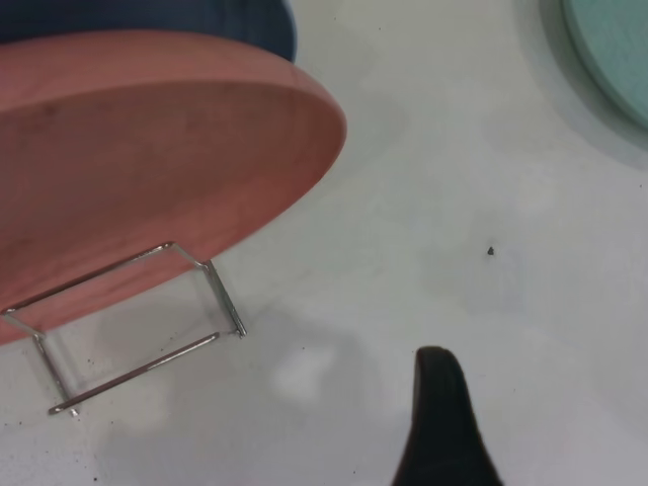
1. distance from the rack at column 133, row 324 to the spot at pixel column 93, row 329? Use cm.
Approximately 1.8 centimeters
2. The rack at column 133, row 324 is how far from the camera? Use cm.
Approximately 30.8 centimeters
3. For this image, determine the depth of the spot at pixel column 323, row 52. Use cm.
Approximately 35.3 centimeters
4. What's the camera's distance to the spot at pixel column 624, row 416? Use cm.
Approximately 35.2 centimeters
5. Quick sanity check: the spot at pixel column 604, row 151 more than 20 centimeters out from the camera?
Yes
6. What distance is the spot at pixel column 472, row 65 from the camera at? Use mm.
Approximately 371 millimeters
